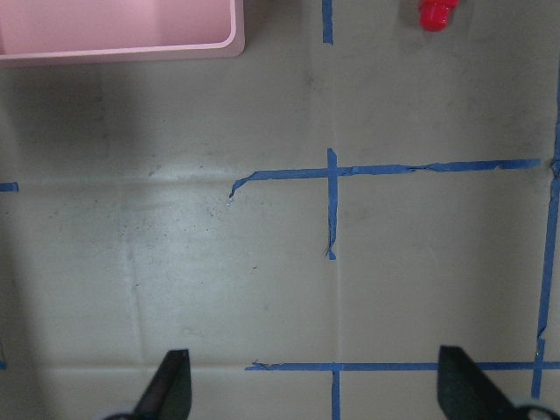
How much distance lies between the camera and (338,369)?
0.50m

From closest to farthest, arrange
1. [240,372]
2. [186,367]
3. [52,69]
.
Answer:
[186,367]
[52,69]
[240,372]

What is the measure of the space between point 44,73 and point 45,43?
0.108ft

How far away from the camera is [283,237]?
0.47 metres

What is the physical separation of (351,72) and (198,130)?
178 mm

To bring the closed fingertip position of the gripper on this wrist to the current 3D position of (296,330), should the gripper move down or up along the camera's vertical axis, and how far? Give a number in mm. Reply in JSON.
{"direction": "down", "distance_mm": 89}

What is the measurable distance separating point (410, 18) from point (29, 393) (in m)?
0.66

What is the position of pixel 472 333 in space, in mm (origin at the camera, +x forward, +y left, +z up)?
(480, -224, -146)

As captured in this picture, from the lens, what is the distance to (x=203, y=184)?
468mm

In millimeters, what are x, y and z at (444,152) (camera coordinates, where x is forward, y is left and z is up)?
(440, -175, 62)

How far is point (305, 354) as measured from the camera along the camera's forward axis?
50.2 centimetres

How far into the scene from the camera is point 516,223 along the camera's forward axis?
449 mm

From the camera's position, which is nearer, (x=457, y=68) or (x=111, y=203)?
(x=457, y=68)

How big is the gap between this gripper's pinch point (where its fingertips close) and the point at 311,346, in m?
0.36

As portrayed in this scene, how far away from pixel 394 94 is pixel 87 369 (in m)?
0.51

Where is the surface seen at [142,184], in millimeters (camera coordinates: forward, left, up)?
(473, 162, 30)

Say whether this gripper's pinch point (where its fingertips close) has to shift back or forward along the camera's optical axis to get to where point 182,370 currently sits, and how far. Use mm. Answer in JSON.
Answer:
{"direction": "back", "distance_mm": 25}

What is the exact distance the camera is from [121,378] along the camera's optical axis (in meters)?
0.53

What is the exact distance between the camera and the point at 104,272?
1.641ft

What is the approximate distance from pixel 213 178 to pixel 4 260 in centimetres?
29.0

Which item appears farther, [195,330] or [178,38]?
[195,330]

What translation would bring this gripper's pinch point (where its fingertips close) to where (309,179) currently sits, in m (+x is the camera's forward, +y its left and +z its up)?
(0.297, -0.019, 0.092)

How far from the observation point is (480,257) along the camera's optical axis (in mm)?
460

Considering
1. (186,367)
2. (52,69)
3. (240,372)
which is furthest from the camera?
(240,372)

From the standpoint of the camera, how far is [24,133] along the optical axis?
0.47 meters

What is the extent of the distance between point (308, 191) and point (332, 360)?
21.2 cm

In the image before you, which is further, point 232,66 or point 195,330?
point 195,330
